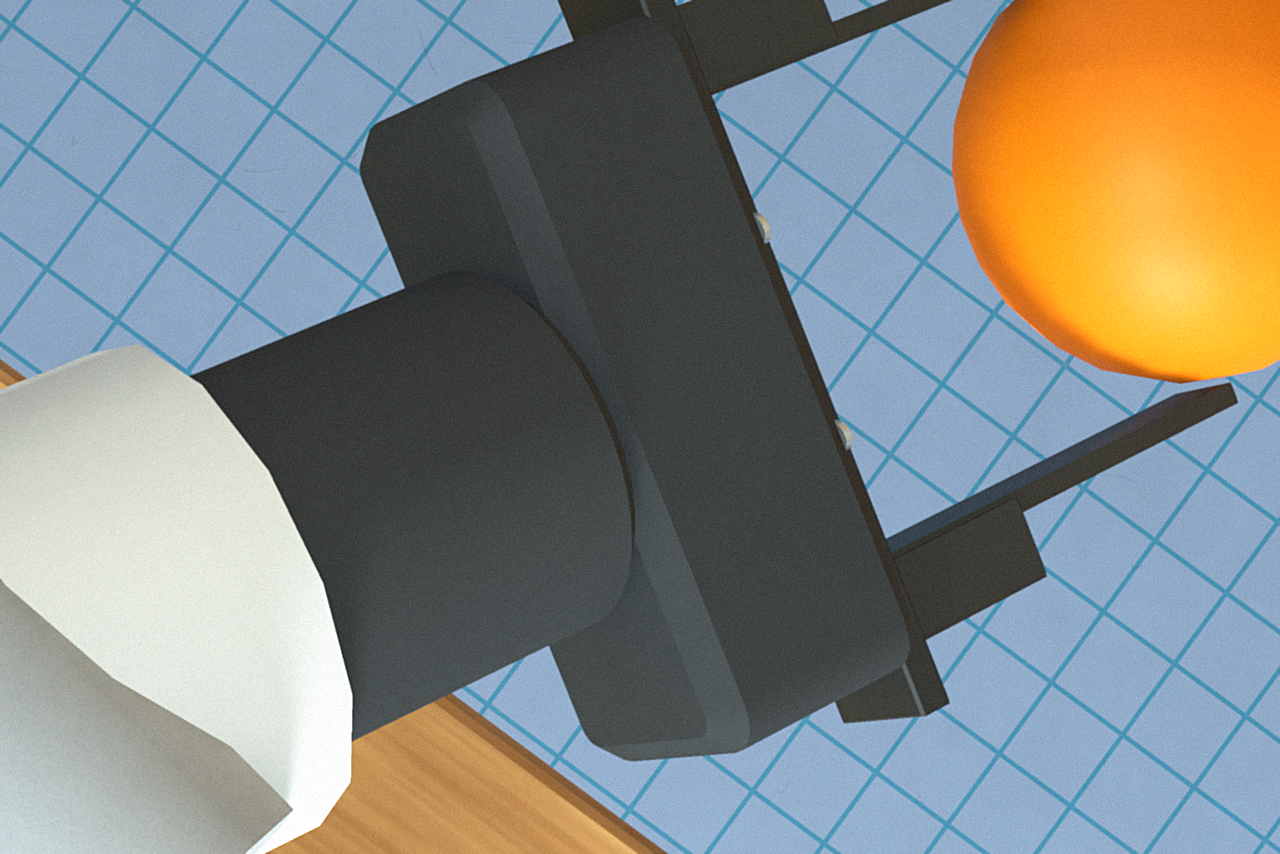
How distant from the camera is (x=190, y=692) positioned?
437 millimetres

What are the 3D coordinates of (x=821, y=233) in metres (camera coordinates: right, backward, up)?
(0.089, -1.646, 0.095)

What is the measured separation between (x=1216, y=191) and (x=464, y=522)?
0.144 m

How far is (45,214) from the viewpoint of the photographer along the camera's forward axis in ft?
5.404

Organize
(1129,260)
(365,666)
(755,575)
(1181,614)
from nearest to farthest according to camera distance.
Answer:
(365,666) < (755,575) < (1129,260) < (1181,614)

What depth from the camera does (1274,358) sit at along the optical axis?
1.853ft

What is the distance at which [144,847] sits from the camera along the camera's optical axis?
41.2 centimetres

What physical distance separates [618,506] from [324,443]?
46 mm

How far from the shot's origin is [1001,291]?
0.572m

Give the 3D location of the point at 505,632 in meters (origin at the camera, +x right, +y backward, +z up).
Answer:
(-0.019, -0.481, -0.029)

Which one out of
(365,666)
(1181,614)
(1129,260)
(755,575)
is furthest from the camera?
(1181,614)

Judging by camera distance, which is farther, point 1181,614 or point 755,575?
point 1181,614

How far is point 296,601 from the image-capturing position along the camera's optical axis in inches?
17.51

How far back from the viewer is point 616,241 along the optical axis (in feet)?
1.618

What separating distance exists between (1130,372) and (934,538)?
0.182 feet

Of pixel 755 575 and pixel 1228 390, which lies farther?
pixel 1228 390

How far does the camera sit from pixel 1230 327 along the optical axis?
549 millimetres

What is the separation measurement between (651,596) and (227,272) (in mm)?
1173

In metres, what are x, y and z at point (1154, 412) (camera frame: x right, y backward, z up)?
(0.087, -0.569, 0.002)

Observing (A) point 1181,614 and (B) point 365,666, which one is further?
(A) point 1181,614

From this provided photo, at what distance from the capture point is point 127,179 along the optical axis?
1.648 m

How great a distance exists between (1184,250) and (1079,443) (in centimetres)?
4.4

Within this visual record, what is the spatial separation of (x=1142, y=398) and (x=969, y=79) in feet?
3.584
